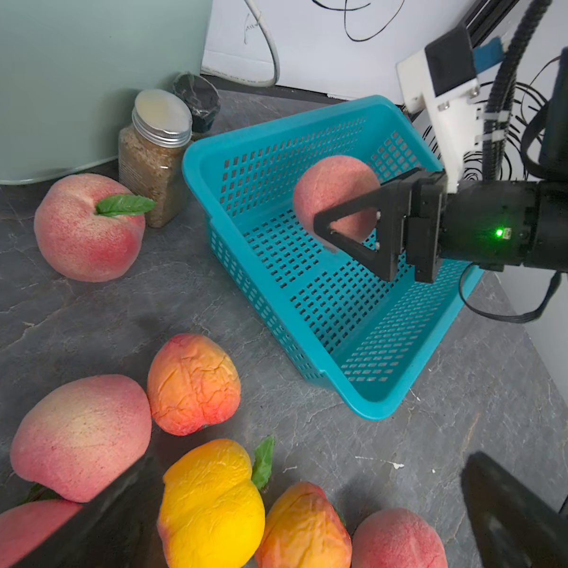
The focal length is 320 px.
1. Measuring the jar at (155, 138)'s sideways offset from the gripper along the camera's left-to-right axis, is it positive or negative?
Negative.
2. If someone pokes the right side of the pink peach at (25, 525) from the camera's perspective, does it slide farther or closer with respect to the jar?
Farther.
